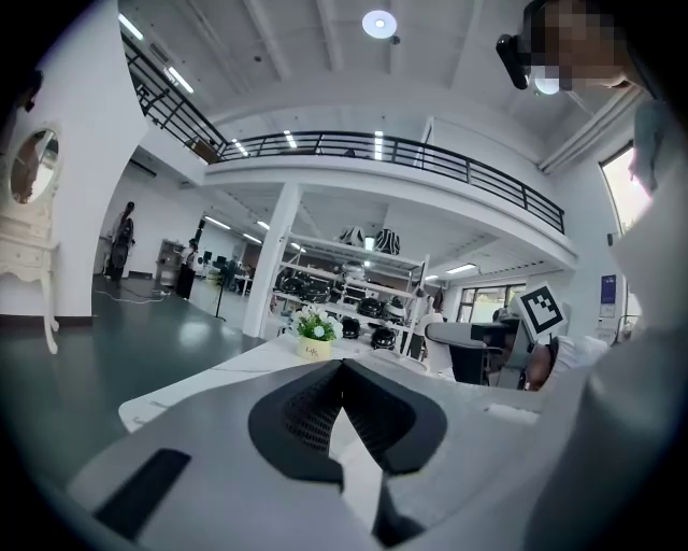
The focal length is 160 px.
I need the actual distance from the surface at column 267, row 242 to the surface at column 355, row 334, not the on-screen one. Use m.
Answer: 1.80
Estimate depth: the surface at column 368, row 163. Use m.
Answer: 1.96
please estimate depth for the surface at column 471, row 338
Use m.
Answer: 0.17
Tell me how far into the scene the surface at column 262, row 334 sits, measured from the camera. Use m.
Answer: 2.19
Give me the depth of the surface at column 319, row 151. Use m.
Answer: 2.51
